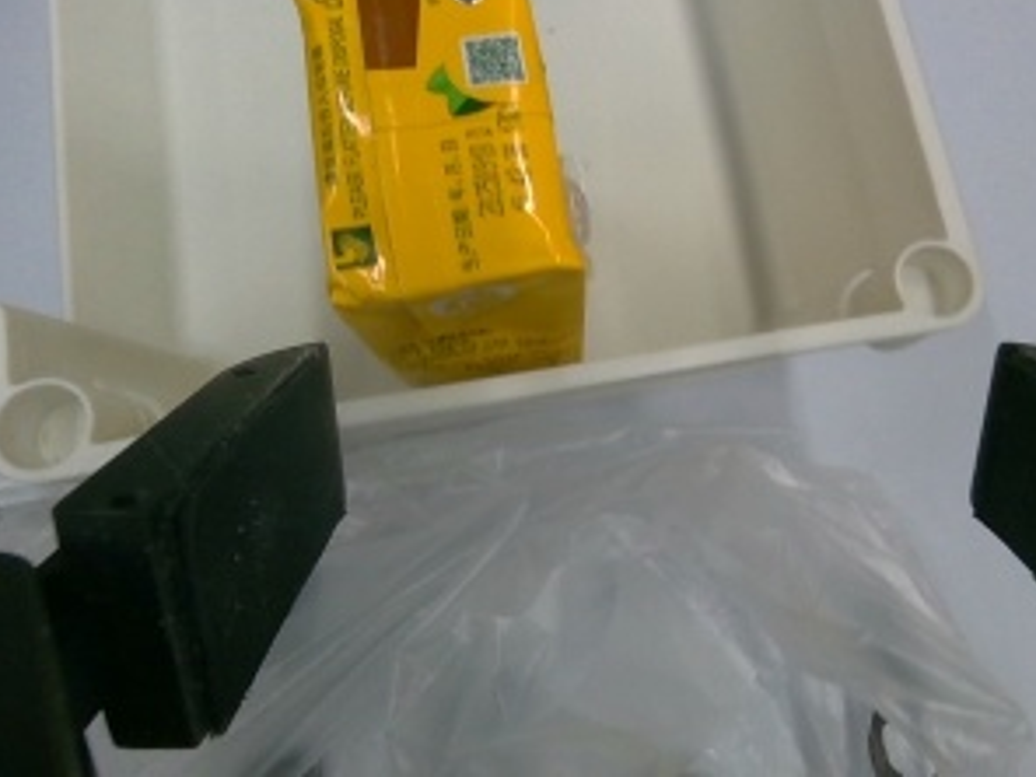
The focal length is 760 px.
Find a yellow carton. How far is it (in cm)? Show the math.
Pixel: (449, 239)
Edges: (320, 181), (556, 146)
Size in the image = √((556 − 320)² + (181 − 146)²) = 239 px
True size ≈ 3.7 cm
Distance from the camera = focal length × true size / size in the image = 760 × 3.7 / 239 = 11.8 cm
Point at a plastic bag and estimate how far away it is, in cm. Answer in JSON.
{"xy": [614, 600], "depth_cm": 20.2}
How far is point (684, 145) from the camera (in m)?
0.24
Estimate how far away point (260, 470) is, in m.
0.08
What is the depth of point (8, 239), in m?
0.22
